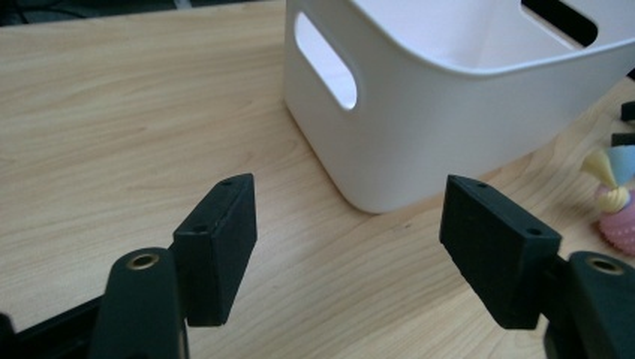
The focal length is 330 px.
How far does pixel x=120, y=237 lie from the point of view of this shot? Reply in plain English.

Pixel x=120, y=237 appears at a camera distance of 22.2 centimeters.

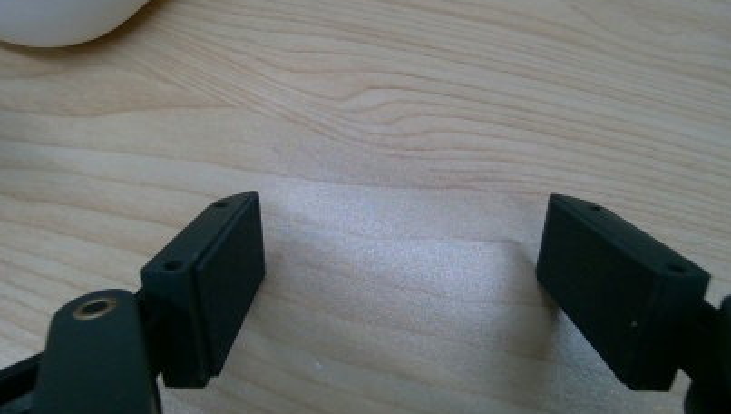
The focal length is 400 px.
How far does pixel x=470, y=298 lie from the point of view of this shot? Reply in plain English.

Pixel x=470, y=298 appears at a camera distance of 10.0 centimeters.

